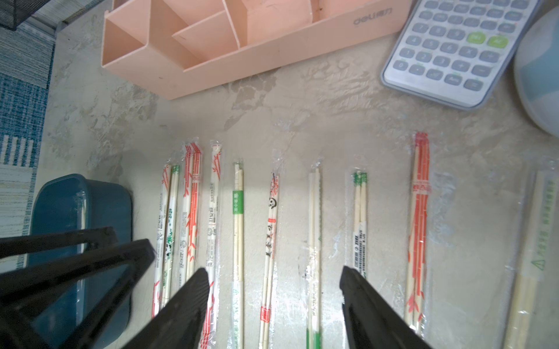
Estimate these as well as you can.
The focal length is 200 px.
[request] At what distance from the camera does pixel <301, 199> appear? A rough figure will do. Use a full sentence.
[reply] In camera coordinates, pixel <301, 199> has a depth of 22 centimeters.
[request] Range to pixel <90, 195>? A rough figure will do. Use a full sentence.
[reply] Along the camera's viewing axis, pixel <90, 195> is 27 centimeters out.
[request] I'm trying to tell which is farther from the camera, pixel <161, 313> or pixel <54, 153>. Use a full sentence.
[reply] Between pixel <54, 153> and pixel <161, 313>, the one that lies farther from the camera is pixel <54, 153>.
